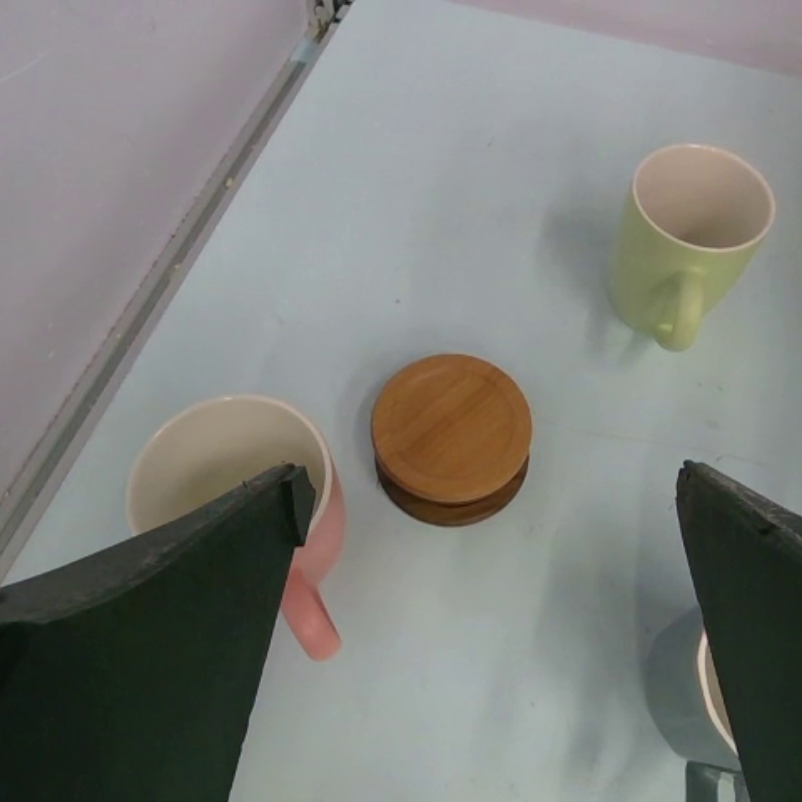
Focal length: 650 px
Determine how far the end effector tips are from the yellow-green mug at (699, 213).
31.9 centimeters
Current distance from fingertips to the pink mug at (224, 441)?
19.3 centimeters
